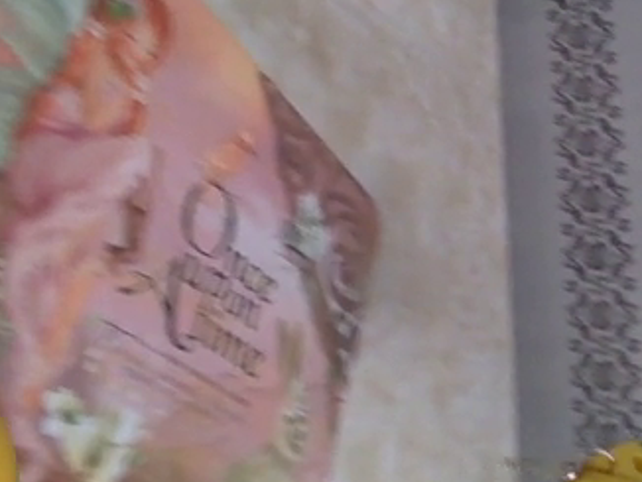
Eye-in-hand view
The range from the camera to the spot at pixel x=256, y=4 is 0.450 m.
Given the spot at pixel x=625, y=56 and the spot at pixel x=371, y=364, the farther one from the lens is the spot at pixel x=625, y=56.
From where the picture was taken, the spot at pixel x=513, y=183 is about 0.844 m away.
